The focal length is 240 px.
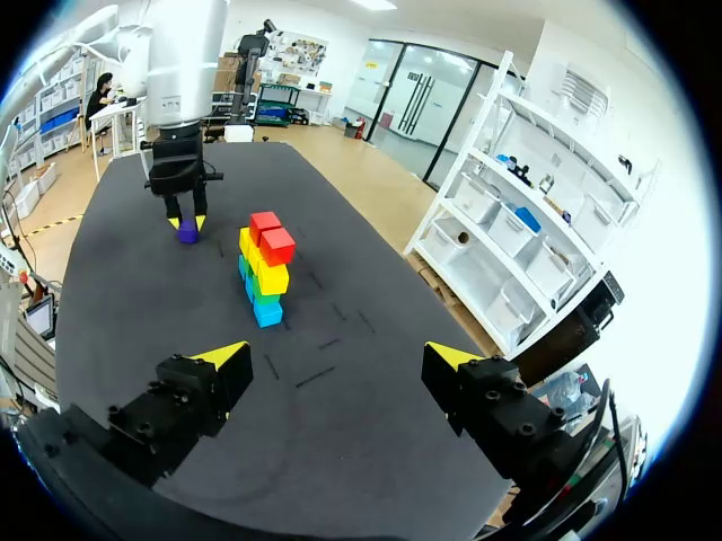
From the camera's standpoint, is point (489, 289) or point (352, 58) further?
point (352, 58)

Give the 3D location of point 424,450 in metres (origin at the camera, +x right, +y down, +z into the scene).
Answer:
(0.105, 0.251, 0.232)

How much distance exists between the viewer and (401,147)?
11.177 ft

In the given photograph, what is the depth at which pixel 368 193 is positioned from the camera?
7.875 ft

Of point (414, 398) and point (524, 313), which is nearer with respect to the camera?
point (414, 398)

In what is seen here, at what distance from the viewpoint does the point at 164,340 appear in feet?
0.750

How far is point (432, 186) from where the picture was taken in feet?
10.652

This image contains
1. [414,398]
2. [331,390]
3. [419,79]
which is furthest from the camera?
[419,79]

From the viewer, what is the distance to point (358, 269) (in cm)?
44.4

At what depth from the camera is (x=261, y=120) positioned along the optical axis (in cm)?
329.7

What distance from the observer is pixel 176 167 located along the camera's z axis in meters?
0.235

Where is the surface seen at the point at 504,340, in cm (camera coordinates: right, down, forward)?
(105.3, 52.0, 126.4)

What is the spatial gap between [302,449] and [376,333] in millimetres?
205

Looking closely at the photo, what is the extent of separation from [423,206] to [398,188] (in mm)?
385

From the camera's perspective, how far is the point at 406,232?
2.084 m

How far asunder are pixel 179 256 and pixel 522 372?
198.8 cm

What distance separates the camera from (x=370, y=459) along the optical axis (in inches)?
8.35

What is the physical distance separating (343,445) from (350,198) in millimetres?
2140

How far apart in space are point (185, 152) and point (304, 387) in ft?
1.123

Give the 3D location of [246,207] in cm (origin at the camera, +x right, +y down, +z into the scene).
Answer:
(-21.2, -11.7, 47.0)

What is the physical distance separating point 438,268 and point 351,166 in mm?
1835

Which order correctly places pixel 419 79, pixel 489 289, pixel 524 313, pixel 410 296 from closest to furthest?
pixel 410 296
pixel 524 313
pixel 489 289
pixel 419 79

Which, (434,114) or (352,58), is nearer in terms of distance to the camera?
(434,114)
